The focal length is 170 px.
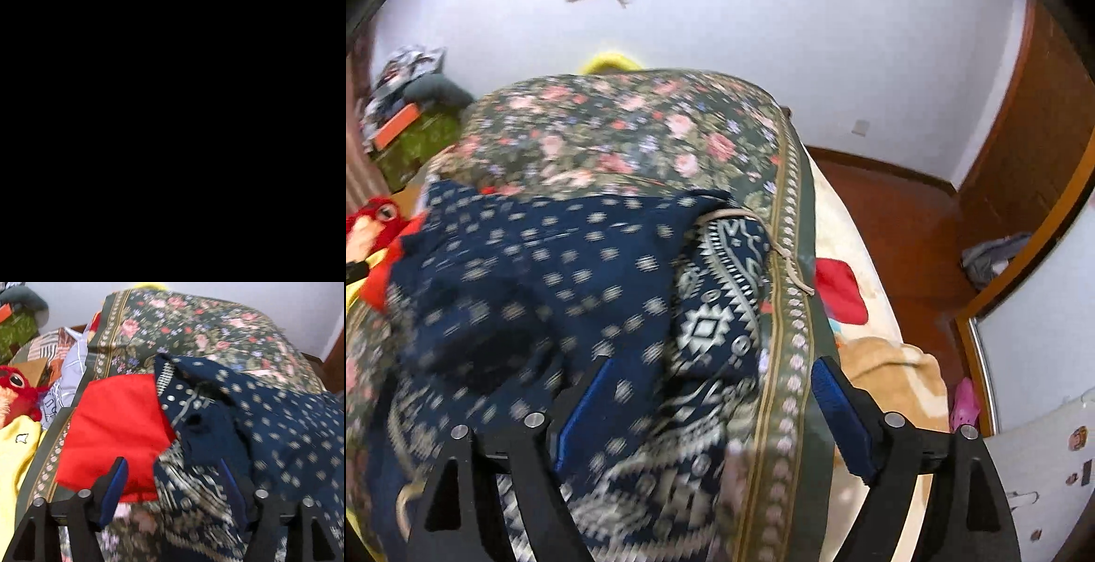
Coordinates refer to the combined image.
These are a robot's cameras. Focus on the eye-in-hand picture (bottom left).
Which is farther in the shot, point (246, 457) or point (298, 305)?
point (298, 305)

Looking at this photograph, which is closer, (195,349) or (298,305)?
(195,349)

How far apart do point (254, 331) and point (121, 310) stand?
0.391 m

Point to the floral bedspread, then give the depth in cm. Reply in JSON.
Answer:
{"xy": [200, 330], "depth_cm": 41.6}

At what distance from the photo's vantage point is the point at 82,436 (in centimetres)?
19.7

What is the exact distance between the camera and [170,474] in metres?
0.176

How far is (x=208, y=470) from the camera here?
7.04 inches

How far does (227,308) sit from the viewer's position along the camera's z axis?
1.659 ft

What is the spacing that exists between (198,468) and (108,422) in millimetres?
139

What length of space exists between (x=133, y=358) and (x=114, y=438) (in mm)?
236

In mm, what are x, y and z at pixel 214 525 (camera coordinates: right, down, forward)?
(52, 129, 179)

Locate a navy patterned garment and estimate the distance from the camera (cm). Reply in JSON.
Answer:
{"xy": [278, 438], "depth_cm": 18.6}

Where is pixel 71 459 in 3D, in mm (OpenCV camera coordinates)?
(-120, 44, 173)

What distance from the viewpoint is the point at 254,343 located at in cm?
39.3

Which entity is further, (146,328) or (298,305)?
(298,305)

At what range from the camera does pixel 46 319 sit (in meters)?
0.952

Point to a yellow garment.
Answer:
[8,460]

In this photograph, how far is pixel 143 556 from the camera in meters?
0.177

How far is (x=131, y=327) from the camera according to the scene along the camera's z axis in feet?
1.154

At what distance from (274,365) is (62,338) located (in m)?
0.856

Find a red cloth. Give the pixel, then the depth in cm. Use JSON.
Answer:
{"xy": [115, 432], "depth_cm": 21.0}
